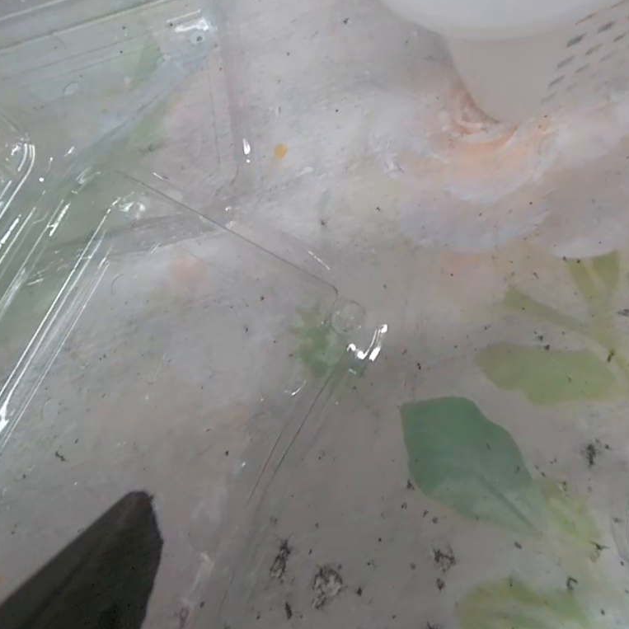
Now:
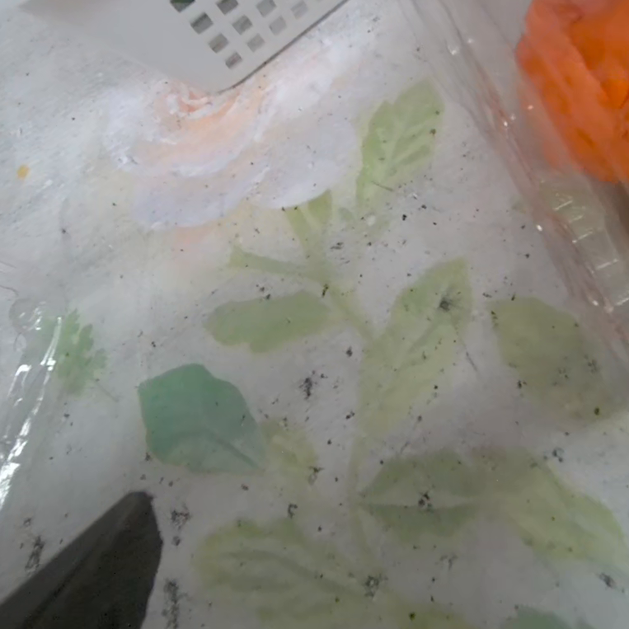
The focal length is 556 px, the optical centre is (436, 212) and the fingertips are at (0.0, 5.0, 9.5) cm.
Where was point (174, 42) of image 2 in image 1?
[529, 75]
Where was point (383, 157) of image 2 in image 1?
out of view
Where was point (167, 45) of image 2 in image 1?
[512, 76]
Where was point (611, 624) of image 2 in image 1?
out of view
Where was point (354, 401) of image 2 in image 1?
out of view
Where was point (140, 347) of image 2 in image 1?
[404, 365]
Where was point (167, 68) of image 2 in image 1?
[477, 92]
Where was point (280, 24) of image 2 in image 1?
[597, 73]
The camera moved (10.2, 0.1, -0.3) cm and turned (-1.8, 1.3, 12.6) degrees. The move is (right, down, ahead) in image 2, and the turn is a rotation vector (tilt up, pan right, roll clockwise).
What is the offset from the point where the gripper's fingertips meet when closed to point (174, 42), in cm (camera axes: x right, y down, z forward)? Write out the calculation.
In image 1: (529, 75)
Lens distortion: small
Corrected for the turn = (529, 75) rotated by (1.8, -1.3, -12.6) degrees = (483, 41)
Shift in x = 483 - 174 = 309 px
Pixels from centre = 483 - 436 = 47 px
Depth = (focal length × move right - pixels from centre × move ahead) / shift = (556 × 10.2 - 47 × (-0.3)) / 309 = (5671.2 - (-14.1)) / 309 = 5685.3 / 309 = 18.4 cm
Right of the camera ≈ -8.7 cm
Down from the camera ≈ -5.2 cm
Offset = (right, down, depth) - fingertips = (-8.7, -5.2, 18.4) - (0.0, 5.0, 9.5) = (-8.7, -10.2, 8.9) cm
Is that point where the fingertips would close? no
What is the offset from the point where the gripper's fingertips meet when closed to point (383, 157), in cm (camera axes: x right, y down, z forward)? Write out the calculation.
In image 1: out of view, so can't triangulate
Estimated depth ≈ 20.7 cm
Right of the camera ≈ -2.0 cm
Down from the camera ≈ -1.9 cm
Offset = (right, down, depth) - fingertips = (-2.0, -1.9, 20.7) - (0.0, 5.0, 9.5) = (-2.0, -6.9, 11.2) cm
Is that point where the fingertips would close? no
